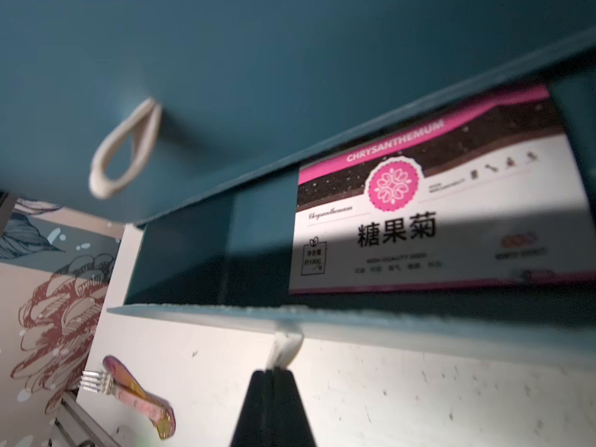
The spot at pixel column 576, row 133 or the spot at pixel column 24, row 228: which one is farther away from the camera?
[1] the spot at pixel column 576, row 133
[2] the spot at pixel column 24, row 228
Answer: 2
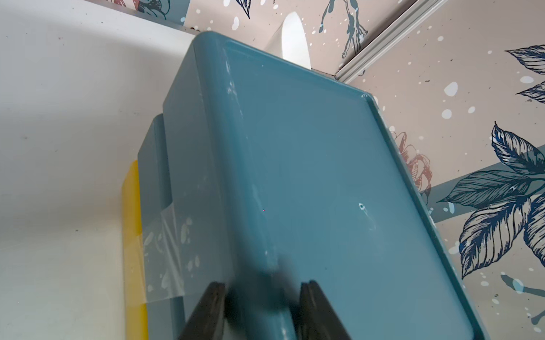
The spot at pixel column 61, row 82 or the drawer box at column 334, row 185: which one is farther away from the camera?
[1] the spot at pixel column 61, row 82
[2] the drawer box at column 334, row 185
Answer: 1
